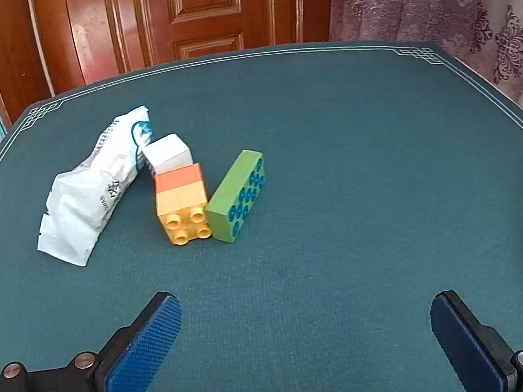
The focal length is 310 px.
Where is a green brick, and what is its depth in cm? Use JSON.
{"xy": [235, 196], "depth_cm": 18.3}
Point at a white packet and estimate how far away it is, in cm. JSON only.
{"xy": [93, 186], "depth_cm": 17.2}
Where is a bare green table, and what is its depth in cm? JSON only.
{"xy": [355, 164], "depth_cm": 25.0}
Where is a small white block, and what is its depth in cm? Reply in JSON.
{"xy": [168, 151], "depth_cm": 21.1}
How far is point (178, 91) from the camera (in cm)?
34.2
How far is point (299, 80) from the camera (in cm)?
35.8
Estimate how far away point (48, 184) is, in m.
0.231
